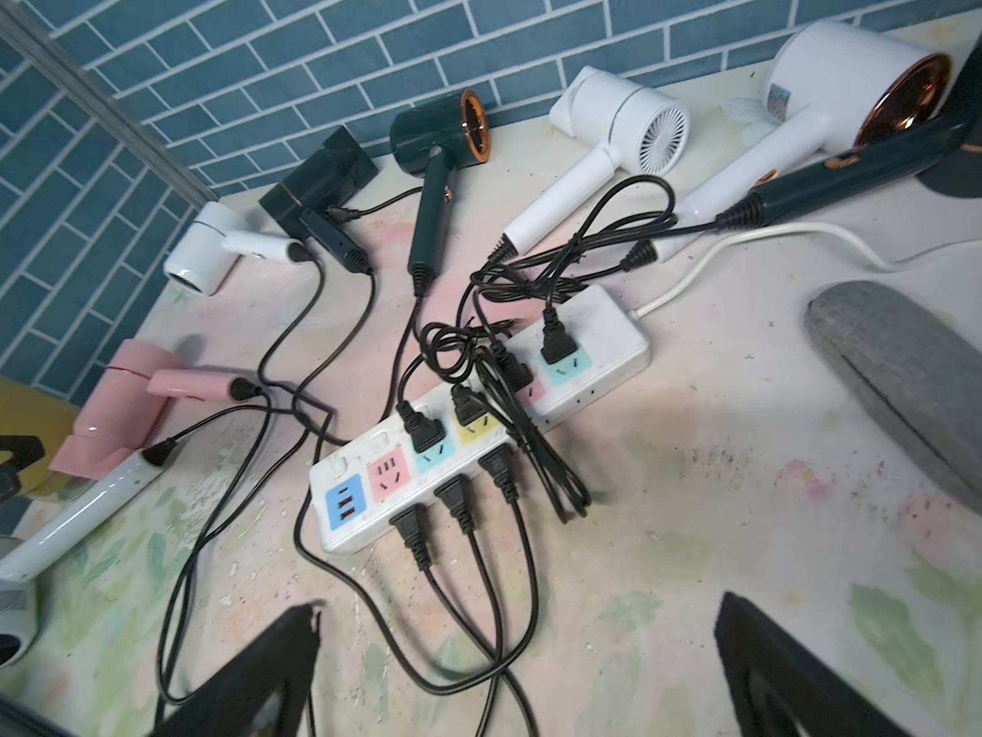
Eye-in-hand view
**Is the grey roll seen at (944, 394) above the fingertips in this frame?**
yes

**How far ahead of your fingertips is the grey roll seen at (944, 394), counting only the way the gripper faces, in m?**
0.143 meters

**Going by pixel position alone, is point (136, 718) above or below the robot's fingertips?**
below

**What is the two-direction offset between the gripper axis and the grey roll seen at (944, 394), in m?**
right by 0.244 meters / down by 0.022 meters

